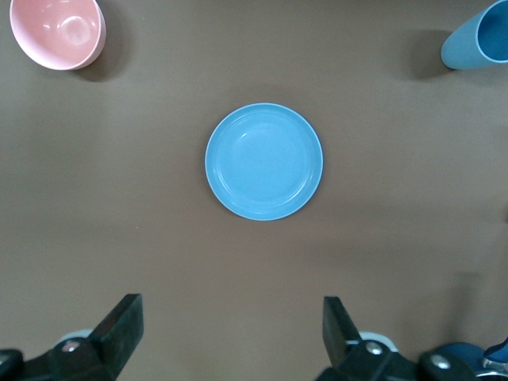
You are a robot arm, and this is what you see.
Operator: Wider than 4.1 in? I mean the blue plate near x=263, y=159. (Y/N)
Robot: Y
